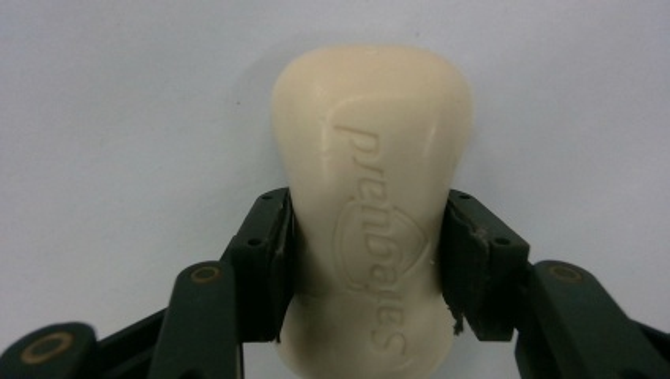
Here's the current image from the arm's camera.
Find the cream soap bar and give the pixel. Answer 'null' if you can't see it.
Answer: (x=372, y=206)
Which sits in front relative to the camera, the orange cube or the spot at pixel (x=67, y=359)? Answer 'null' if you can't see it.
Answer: null
